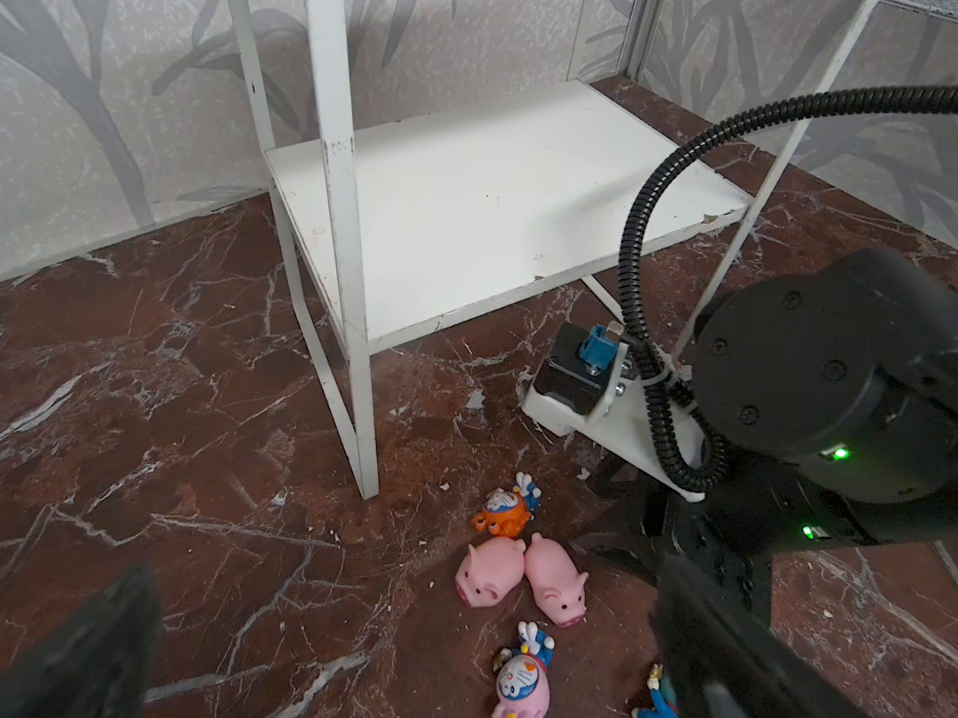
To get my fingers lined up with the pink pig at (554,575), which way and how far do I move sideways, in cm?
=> My estimate is 9.5 cm to the right.
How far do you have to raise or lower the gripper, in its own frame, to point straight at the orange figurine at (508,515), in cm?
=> Go 18.8 cm down.
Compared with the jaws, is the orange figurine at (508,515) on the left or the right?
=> Confirmed: right.
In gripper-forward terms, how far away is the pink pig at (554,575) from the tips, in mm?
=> Around 152 mm forward.
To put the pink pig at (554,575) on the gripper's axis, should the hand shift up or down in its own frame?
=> Shift down.
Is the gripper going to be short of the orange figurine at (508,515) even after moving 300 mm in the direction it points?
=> no
